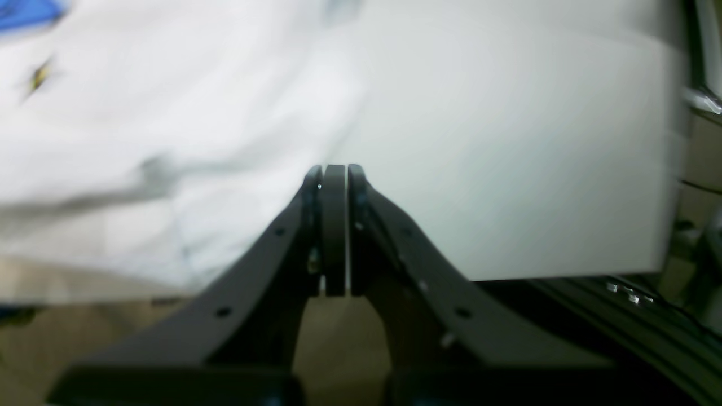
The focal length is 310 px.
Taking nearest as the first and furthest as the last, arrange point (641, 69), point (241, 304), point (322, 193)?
point (241, 304) → point (322, 193) → point (641, 69)

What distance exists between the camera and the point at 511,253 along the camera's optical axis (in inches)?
9.15

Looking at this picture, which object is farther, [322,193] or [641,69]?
[641,69]

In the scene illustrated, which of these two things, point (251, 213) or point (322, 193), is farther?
point (251, 213)

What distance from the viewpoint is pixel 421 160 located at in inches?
7.89

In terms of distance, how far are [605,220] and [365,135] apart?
0.675 feet

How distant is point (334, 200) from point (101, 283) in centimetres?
16.9

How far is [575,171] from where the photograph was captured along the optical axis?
0.227 metres

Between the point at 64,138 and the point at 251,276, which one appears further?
the point at 64,138

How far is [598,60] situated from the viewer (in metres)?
0.210

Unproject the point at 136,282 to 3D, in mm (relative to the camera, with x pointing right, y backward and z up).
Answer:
(-133, -182, -47)

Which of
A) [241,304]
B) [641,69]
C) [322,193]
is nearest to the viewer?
[241,304]

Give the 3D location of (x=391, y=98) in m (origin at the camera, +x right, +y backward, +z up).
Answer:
(0.018, -0.188, 0.064)

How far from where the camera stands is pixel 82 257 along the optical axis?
0.173 meters

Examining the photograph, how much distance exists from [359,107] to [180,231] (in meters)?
0.128

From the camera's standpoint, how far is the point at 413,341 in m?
0.072

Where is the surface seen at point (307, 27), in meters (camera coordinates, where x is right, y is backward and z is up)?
(-0.029, -0.170, 0.097)

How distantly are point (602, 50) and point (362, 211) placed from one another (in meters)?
0.226

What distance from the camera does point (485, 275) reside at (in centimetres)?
23.2

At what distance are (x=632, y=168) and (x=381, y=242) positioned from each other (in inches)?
10.11

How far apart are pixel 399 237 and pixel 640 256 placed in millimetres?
292

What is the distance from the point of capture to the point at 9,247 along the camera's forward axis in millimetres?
166

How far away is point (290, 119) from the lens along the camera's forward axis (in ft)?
0.587
